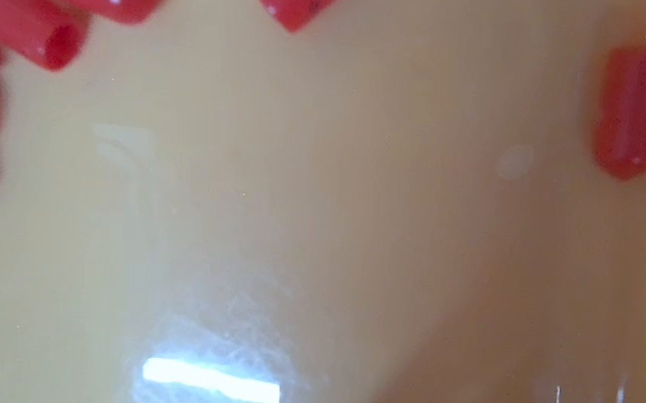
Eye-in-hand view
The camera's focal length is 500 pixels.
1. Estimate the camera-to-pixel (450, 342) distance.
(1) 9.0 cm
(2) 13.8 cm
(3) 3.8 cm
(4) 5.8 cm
1
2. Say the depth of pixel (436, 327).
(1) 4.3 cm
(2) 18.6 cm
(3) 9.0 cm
3
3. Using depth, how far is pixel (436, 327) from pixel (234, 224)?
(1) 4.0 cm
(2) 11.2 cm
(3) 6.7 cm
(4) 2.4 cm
1
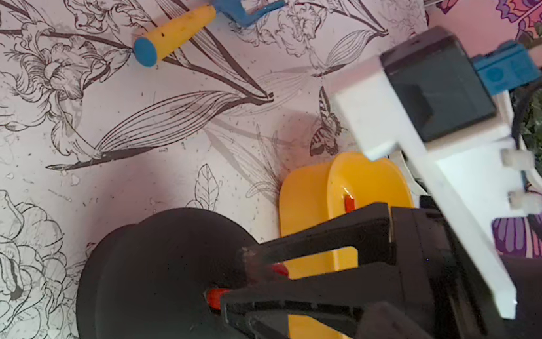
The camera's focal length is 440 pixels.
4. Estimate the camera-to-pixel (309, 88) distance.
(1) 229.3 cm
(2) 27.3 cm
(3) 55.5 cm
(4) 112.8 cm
3
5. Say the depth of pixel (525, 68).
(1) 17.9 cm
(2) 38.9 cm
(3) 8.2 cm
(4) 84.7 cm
1
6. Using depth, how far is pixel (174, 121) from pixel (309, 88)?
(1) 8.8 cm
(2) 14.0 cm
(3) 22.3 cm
3
